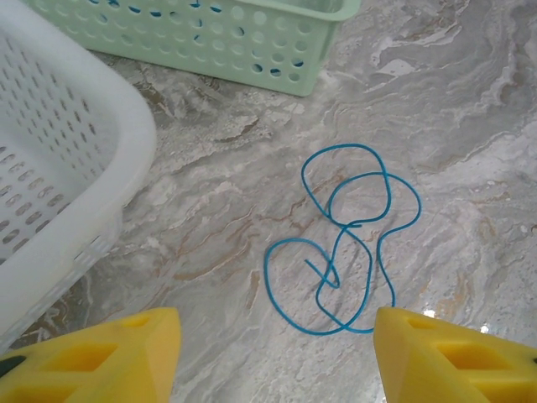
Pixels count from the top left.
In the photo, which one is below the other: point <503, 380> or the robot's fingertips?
Point <503, 380>
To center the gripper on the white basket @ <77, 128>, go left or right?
Left
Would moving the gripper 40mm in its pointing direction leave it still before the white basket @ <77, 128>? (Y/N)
Y
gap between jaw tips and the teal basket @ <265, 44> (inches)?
7.7in
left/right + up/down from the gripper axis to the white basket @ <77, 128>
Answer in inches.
4.0in left / 1.3in up
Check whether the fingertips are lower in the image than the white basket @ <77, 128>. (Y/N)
Y
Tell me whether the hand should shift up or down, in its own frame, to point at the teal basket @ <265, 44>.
Up
